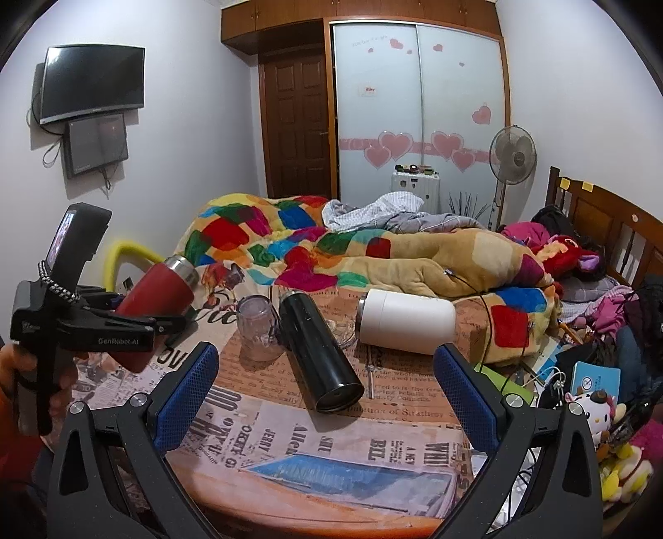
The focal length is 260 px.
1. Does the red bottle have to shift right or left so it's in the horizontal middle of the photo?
right
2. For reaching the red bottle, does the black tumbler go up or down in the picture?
up
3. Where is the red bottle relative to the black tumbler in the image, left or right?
left
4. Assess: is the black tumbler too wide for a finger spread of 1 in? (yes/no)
yes
